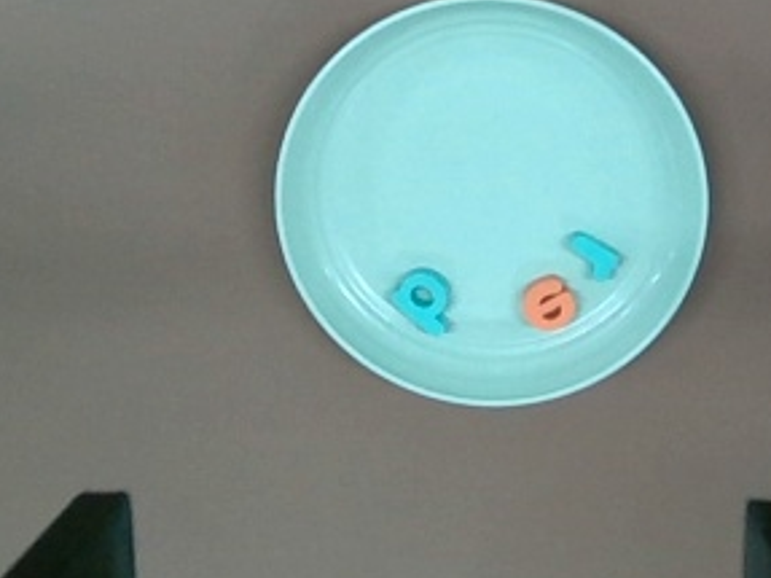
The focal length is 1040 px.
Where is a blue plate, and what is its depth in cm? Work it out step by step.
Pixel: (495, 173)
Opposite edges: (278, 200), (707, 200)
Apparent span = 707 - 278 = 429 px
Real span ~ 19.7 cm
Depth = focal length * real span / apparent span = 1040 * 19.7 / 429 = 47.8 cm
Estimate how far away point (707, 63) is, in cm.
47.9
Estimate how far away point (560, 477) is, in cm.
53.6
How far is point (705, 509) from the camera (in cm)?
53.8
